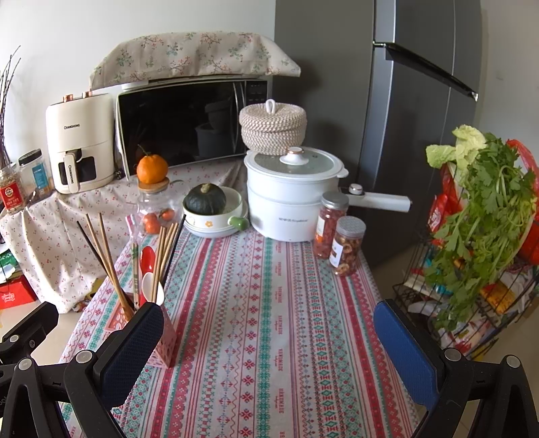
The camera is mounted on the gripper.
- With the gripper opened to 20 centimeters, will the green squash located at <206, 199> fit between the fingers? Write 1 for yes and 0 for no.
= 1
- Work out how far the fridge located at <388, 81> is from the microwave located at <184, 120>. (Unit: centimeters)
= 58
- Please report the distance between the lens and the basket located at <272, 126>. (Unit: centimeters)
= 53
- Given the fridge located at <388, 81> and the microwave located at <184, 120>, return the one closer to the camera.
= fridge
